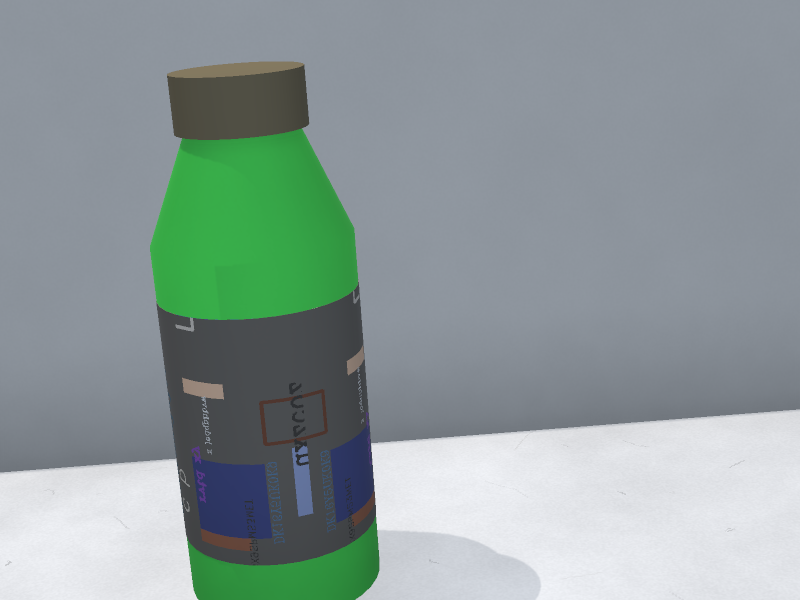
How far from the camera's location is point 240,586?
271mm

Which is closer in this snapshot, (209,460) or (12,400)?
(209,460)

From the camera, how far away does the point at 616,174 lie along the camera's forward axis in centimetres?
35.8

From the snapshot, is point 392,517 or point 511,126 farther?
point 511,126

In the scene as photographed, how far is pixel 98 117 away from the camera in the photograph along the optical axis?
345 millimetres

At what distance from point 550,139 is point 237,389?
144mm

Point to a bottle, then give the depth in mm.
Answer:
(263, 345), 253 mm

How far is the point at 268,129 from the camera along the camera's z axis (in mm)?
250

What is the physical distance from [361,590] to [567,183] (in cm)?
14.3

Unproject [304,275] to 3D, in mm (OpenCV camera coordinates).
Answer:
(-20, -5, 252)

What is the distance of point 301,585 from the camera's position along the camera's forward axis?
0.27 meters

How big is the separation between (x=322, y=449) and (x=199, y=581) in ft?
0.16

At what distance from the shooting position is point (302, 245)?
0.824ft

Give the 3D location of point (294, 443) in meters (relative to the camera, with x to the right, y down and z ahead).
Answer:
(-0.023, 0.032, 0.261)

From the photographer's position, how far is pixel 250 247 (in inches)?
9.75

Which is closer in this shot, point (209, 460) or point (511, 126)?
point (209, 460)

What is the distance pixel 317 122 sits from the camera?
1.144 ft

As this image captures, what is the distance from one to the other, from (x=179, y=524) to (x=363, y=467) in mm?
73
